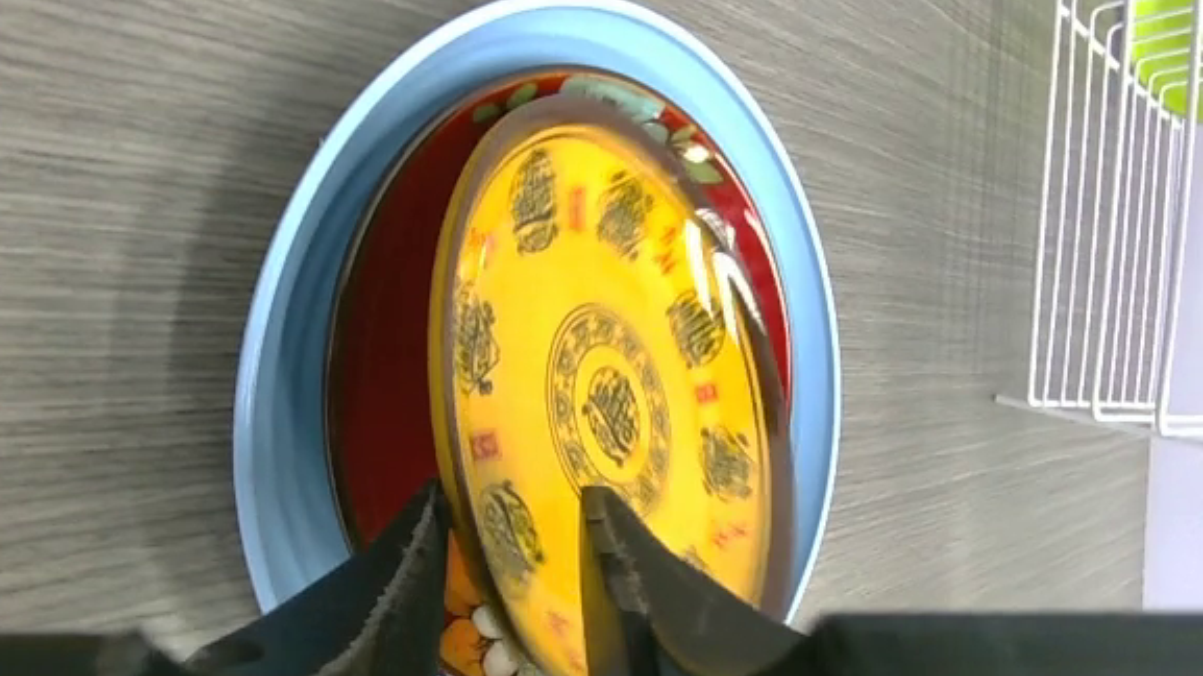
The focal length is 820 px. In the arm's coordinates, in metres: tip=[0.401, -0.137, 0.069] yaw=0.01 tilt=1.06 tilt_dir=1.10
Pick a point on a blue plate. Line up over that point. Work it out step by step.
Blue plate: at (286, 437)
Spot straight below the gripper: (478, 493)
Error right in the image ≈ -0.030 m
Error up in the image ≈ 0.011 m
Image right, in the arm's axes = (cos(yaw), sin(yaw)) = (cos(0.01), sin(0.01)) = (1.000, 0.010)
Image up, in the arm's axes = (-sin(yaw), cos(yaw)) = (-0.010, 1.000)
Move = error right · image right + error up · image up = -0.030 · (1.000, 0.010) + 0.011 · (-0.010, 1.000) = (-0.030, 0.011) m
New position = tip + move = (0.401, -0.137) + (-0.030, 0.011) = (0.371, -0.126) m
Length of the move = √((-0.030)² + 0.011²) = 0.032 m
Lined up before the move (within 0.02 m)? 0.032 ≥ 0.02, so no
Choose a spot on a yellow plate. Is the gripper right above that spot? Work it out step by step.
Yellow plate: at (599, 374)
Spot straight below the gripper: (478, 493)
Error right in the image ≈ 0.048 m
Error up in the image ≈ 0.025 m
Image right, in the arm's axes = (cos(yaw), sin(yaw)) = (cos(0.01), sin(0.01)) = (1.000, 0.010)
Image up, in the arm's axes = (-sin(yaw), cos(yaw)) = (-0.010, 1.000)
Move = error right · image right + error up · image up = 0.048 · (1.000, 0.010) + 0.025 · (-0.010, 1.000) = (0.048, 0.025) m
New position = tip + move = (0.401, -0.137) + (0.048, 0.025) = (0.449, -0.112) m
Length of the move = √(0.048² + 0.025²) = 0.054 m
Lined up (within 0.02 m)? 0.054 ≥ 0.02, so no
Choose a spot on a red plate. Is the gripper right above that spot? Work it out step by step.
Red plate: at (380, 374)
Spot straight below the gripper: (478, 493)
Error right in the image ≈ -0.015 m
Error up in the image ≈ 0.023 m
Image right, in the arm's axes = (cos(yaw), sin(yaw)) = (cos(0.01), sin(0.01)) = (1.000, 0.010)
Image up, in the arm's axes = (-sin(yaw), cos(yaw)) = (-0.010, 1.000)
Move = error right · image right + error up · image up = -0.015 · (1.000, 0.010) + 0.023 · (-0.010, 1.000) = (-0.015, 0.023) m
New position = tip + move = (0.401, -0.137) + (-0.015, 0.023) = (0.386, -0.114) m
Length of the move = √((-0.015)² + 0.023²) = 0.027 m
Lined up (within 0.02 m)? 0.027 ≥ 0.02, so no
